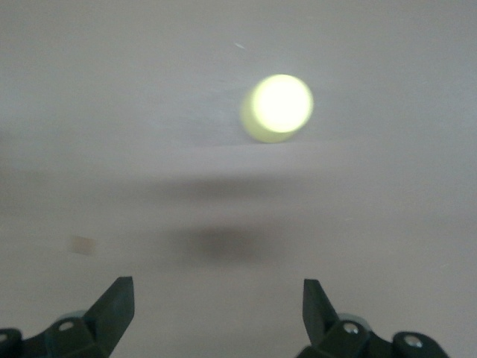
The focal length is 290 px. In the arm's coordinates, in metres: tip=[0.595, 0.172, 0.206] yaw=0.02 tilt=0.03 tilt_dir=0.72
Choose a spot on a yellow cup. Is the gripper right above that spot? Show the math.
Yellow cup: at (276, 107)
Spot straight below the gripper: (226, 210)
Error right in the image ≈ 0.051 m
Error up in the image ≈ 0.118 m
Image right, in the arm's axes = (cos(yaw), sin(yaw)) = (cos(0.02), sin(0.02)) = (1.000, 0.020)
Image up, in the arm's axes = (-sin(yaw), cos(yaw)) = (-0.020, 1.000)
Move = error right × image right + error up × image up = 0.051 × (1.000, 0.020) + 0.118 × (-0.020, 1.000) = (0.049, 0.119) m
Target = tip + move = (0.595, 0.172) + (0.049, 0.119) = (0.644, 0.291) m
Length of the move = √(0.049² + 0.119²) = 0.129 m
Lined up (within 0.02 m)? 0.129 ≥ 0.02, so no
